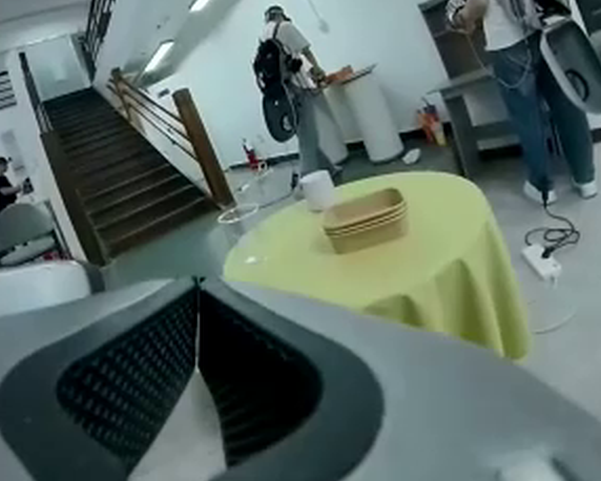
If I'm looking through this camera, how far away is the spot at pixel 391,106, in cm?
262.9 centimeters

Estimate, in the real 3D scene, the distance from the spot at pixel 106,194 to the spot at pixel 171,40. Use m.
2.455 meters

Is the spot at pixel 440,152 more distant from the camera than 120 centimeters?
Yes

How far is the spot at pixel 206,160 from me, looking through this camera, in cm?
283.8 centimeters

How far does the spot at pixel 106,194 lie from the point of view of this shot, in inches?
116.2 inches

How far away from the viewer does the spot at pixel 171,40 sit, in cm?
355.4 centimeters

